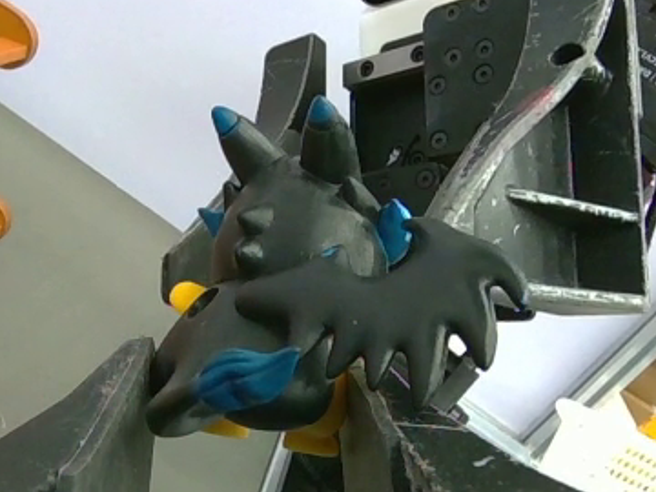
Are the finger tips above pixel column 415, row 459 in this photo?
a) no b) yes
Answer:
b) yes
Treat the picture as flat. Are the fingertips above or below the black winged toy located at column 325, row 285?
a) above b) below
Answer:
b) below
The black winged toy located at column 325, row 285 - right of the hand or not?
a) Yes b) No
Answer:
a) Yes
